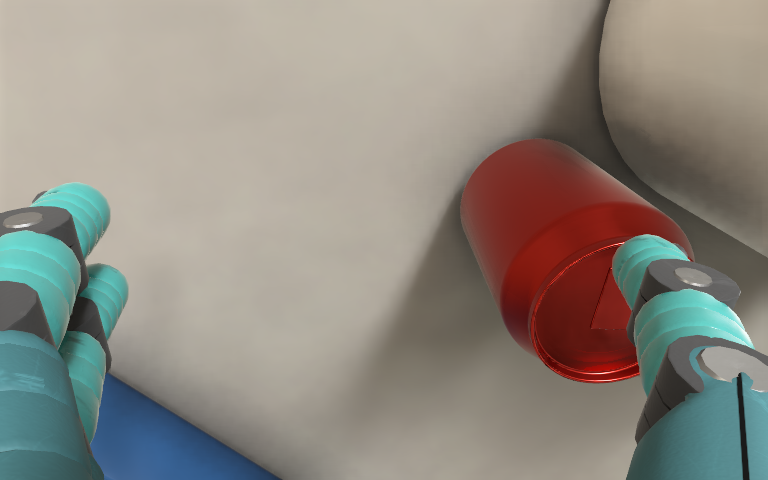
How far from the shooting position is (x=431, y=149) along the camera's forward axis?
242 millimetres

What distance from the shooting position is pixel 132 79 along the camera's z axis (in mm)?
221

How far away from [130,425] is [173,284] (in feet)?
0.303

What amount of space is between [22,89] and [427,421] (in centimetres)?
30.0

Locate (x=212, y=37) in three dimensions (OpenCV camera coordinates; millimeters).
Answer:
(-78, -92, 214)

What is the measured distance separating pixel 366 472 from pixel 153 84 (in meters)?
0.293

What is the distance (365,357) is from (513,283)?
160 mm

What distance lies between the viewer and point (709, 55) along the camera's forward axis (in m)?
0.152

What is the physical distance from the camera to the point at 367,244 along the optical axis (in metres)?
0.265

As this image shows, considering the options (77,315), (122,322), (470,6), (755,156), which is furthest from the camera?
(122,322)

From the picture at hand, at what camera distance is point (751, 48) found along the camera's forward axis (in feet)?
0.447

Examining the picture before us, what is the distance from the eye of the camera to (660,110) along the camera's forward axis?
18.3 centimetres

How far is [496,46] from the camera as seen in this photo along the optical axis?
22.0 centimetres

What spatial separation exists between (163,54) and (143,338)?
0.168 m

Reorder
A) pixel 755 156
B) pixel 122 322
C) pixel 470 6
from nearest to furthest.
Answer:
pixel 755 156 < pixel 470 6 < pixel 122 322

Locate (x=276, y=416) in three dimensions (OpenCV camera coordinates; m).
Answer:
(-0.073, 0.120, 0.322)

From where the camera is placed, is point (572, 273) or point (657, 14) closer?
point (572, 273)

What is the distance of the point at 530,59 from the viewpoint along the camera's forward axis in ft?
0.734

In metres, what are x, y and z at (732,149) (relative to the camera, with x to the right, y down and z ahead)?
(0.111, -0.029, 0.151)

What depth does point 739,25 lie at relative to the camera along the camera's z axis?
140mm

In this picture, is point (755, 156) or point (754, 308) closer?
point (755, 156)

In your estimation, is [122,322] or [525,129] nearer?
[525,129]

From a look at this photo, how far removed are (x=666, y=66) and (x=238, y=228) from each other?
0.686 feet
